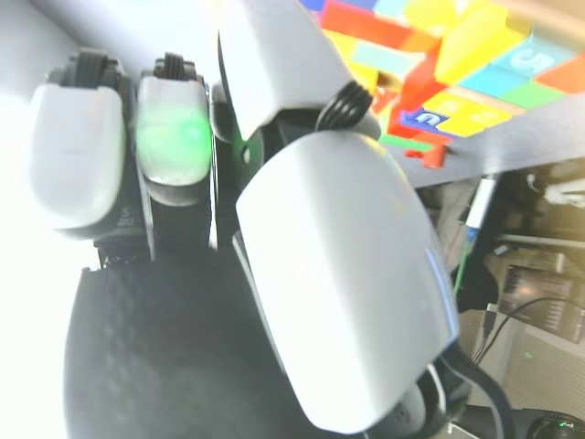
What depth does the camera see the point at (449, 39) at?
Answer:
approx. 7 in
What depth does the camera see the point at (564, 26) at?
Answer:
approx. 5 in
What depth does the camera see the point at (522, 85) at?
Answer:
approx. 7 in
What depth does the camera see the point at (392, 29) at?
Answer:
approx. 8 in
